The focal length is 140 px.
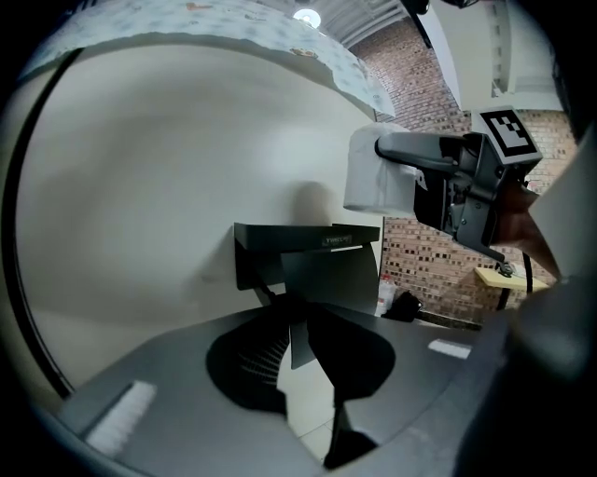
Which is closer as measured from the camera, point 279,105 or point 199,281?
point 199,281

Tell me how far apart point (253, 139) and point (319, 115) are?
17.2 cm

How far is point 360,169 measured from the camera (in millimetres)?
150

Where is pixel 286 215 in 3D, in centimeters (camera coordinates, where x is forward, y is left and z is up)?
(21.5, 1.9, 3.2)

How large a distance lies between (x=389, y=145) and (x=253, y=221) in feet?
0.61

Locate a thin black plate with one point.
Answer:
[300,337]

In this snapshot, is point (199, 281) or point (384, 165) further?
point (199, 281)

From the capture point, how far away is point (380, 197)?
140mm

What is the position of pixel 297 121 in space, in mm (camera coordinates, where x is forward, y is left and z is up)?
(218, 4, 212)

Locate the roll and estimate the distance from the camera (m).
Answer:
(376,177), 0.138 m

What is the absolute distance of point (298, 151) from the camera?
0.726 feet

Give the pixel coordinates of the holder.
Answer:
[308,253]

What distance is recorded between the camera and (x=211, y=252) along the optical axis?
0.526 feet

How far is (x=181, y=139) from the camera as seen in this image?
13.0 centimetres

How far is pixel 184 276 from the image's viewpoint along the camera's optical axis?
14.2 centimetres

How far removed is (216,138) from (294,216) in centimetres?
16.2

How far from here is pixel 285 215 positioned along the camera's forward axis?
0.21 metres

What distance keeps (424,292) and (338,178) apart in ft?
11.42

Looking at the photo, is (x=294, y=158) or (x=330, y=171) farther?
(x=330, y=171)

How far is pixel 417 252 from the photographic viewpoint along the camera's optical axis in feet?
8.31
